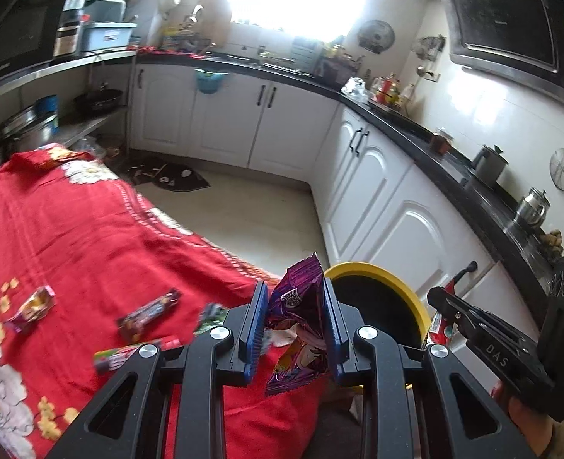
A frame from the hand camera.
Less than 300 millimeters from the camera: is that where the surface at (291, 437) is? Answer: yep
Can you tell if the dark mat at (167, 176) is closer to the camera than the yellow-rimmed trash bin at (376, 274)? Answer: nope
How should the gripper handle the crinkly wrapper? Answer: Pinch it gently but firmly so it doesn't slip or tear, then release it once it's over the bin.
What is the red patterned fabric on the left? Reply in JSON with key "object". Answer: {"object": "tablecloth"}
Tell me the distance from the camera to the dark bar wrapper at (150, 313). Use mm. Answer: 207 millimeters
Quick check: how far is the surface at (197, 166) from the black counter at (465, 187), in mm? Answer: 1465 millimeters
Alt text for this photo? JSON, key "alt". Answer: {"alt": "Black gripper holding a shiny wrapper beside a table in a kitchen with white cabinets"}
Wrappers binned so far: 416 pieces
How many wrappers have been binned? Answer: 416 pieces
